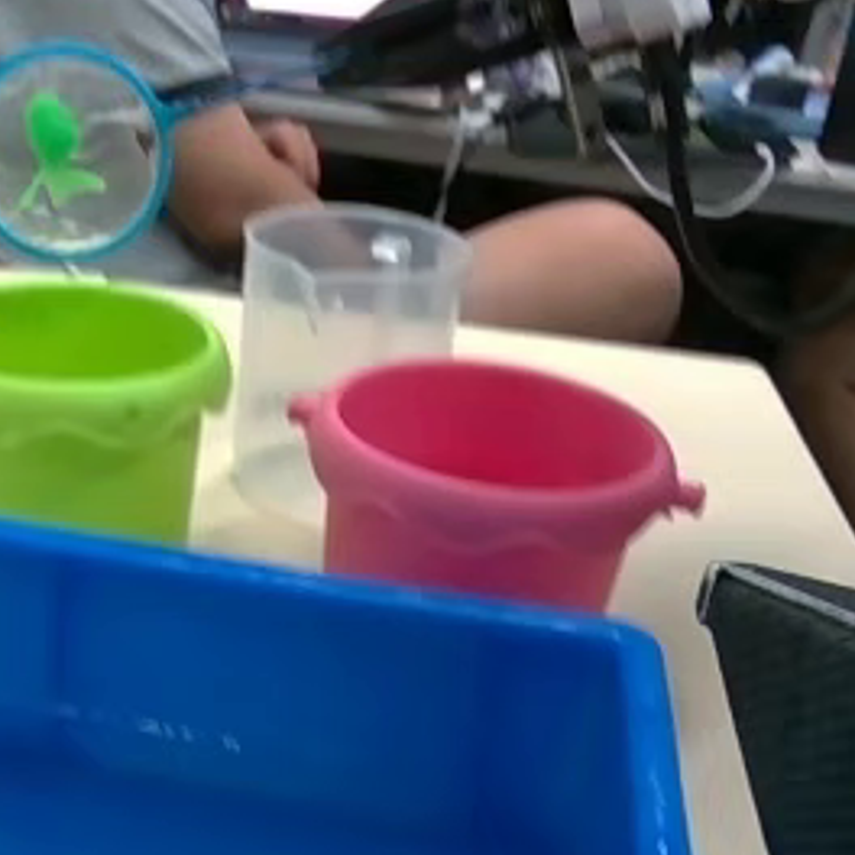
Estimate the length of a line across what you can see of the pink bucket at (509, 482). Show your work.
True span ≈ 11.9 cm
Endpoints: (313, 453), (694, 511)
Span in the image = √((694 − 313)² + (511 − 453)²) = 385 px
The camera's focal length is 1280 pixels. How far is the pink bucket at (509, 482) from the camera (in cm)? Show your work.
Distance from the camera = focal length × true span ÷ span in the image = 1280 × 11.9 ÷ 385 = 39.6 cm
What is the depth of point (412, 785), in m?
0.343
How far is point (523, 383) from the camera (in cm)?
45.8
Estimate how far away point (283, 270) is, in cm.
50.6
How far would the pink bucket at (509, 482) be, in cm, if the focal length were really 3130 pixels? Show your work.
Distance from the camera = focal length × true span ÷ span in the image = 3130 × 11.9 ÷ 385 = 96.7 cm
